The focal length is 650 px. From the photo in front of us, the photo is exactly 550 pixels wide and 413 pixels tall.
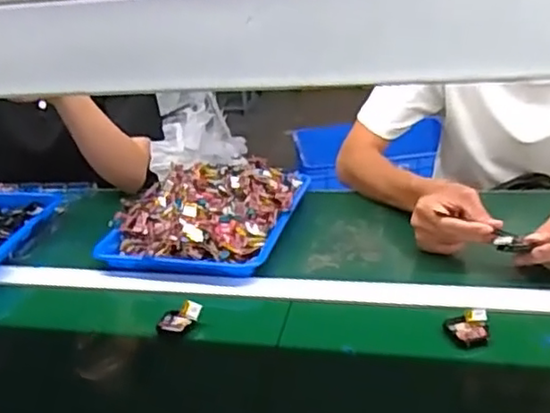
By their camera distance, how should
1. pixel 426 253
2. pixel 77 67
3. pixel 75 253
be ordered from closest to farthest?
pixel 77 67 → pixel 426 253 → pixel 75 253

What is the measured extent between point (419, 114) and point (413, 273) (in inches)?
12.07

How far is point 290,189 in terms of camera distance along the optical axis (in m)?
0.98

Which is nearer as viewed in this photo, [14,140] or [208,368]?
[14,140]

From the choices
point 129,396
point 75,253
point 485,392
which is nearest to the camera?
point 75,253

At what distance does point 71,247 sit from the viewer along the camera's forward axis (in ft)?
3.15

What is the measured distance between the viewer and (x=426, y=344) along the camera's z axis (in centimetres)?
68.5

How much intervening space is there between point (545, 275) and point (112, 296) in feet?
2.05

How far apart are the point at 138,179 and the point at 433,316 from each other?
0.59 m

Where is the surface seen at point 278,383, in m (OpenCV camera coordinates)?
(0.006, 0.347, 1.244)

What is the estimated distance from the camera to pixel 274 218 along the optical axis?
0.89 m

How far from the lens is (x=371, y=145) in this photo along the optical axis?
3.397 feet

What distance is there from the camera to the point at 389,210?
3.158 ft

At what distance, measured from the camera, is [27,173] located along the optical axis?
1.19m

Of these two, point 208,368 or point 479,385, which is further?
point 208,368

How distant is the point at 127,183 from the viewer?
1091 mm

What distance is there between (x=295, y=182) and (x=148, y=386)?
54.8 cm

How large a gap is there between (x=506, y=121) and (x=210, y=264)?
1.667 ft

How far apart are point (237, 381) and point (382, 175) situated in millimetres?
555

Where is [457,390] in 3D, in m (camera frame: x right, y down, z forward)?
(0.300, 0.303, 1.057)

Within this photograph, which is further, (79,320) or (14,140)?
(14,140)

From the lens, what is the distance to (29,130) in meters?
1.12

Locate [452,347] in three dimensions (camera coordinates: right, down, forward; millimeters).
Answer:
(185, 148, 677)
